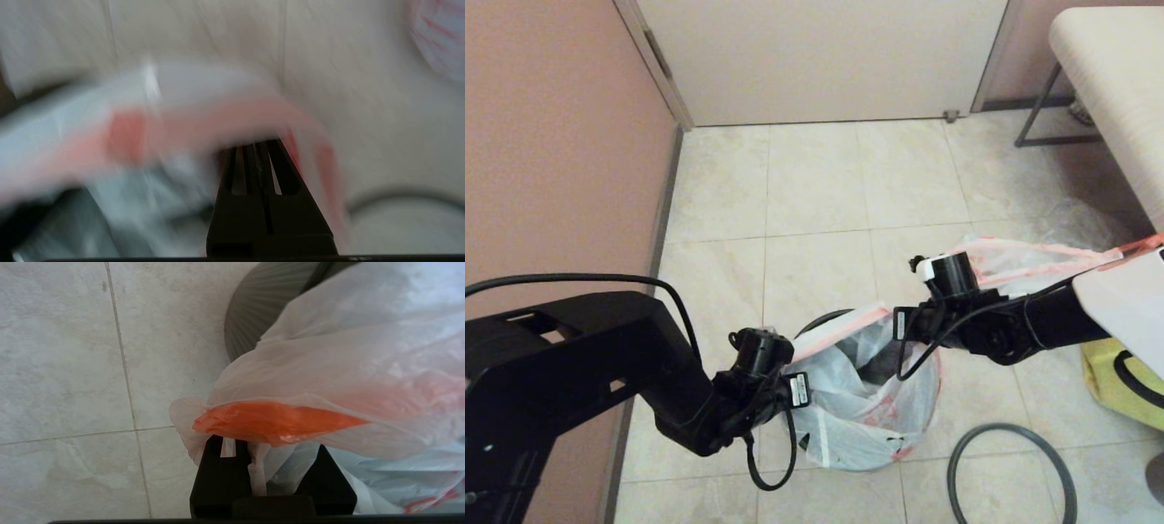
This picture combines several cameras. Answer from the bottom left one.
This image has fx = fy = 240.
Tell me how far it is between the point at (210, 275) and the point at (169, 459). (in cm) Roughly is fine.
Approx. 28 centimetres
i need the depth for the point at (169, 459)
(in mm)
Approx. 381 millimetres
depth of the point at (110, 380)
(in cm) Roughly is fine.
Approx. 31 centimetres
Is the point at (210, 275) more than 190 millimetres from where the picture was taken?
Yes
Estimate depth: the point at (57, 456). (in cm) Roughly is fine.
Approx. 34 centimetres
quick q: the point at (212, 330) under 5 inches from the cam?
No
